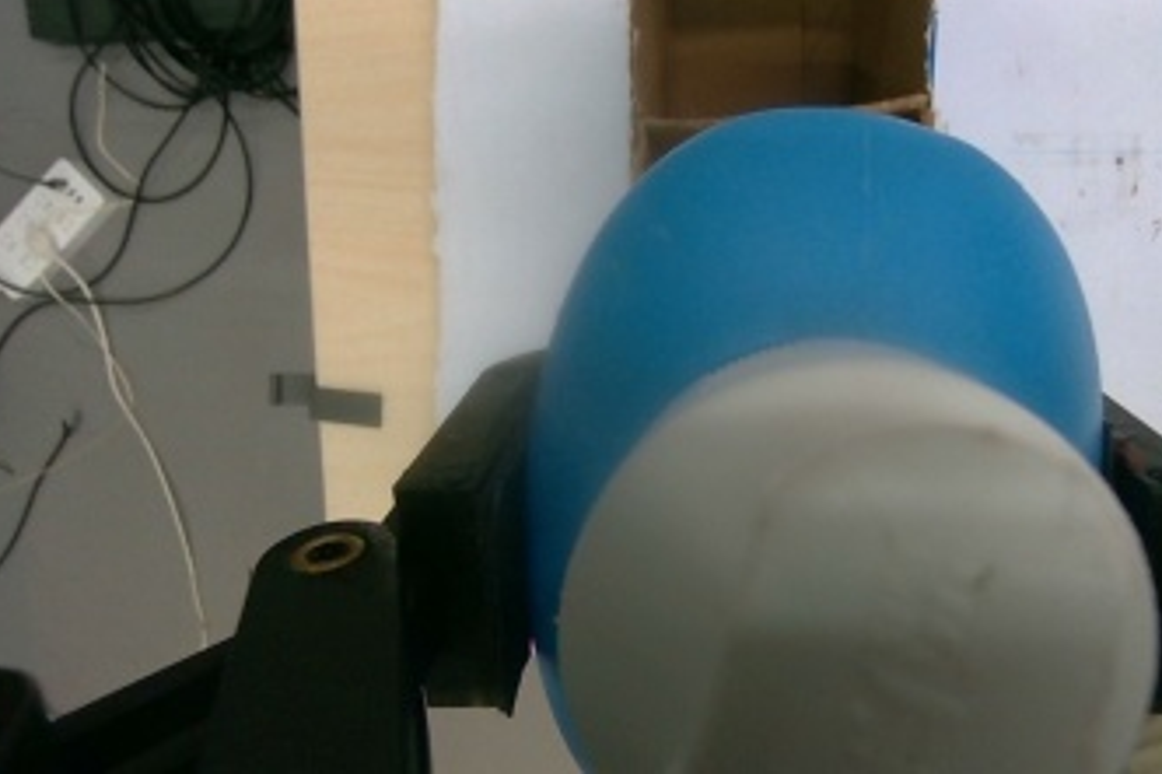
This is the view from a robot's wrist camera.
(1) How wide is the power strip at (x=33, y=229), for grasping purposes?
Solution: Around 10.6cm
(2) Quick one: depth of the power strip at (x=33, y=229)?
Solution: Around 114.8cm
